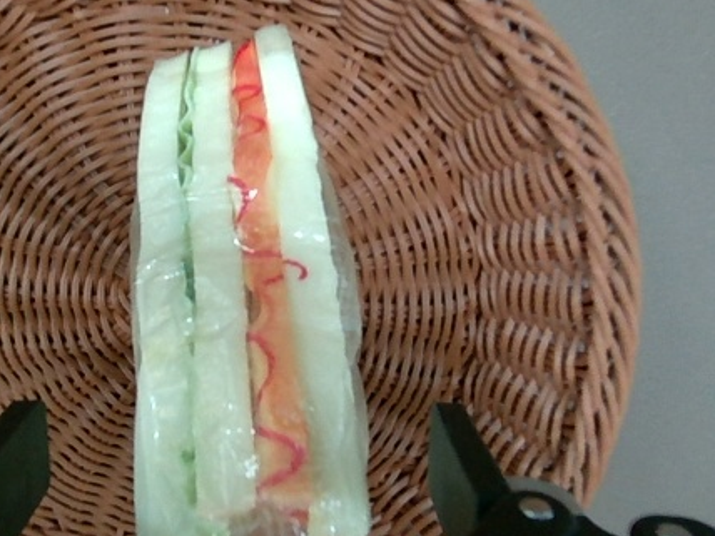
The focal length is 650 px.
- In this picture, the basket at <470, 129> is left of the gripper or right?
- With respect to the fingers, the basket at <470, 129> is located on the right.
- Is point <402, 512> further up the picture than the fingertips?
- No.
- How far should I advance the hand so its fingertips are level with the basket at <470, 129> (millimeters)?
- Looking down the gripper's axis, the fingertips are behind the basket at <470, 129> by 69 mm.
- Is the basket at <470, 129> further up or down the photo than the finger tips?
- The basket at <470, 129> is further up in the photo.
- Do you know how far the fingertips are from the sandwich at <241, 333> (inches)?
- The sandwich at <241, 333> sits 1.2 in from the gripper's fingertips.
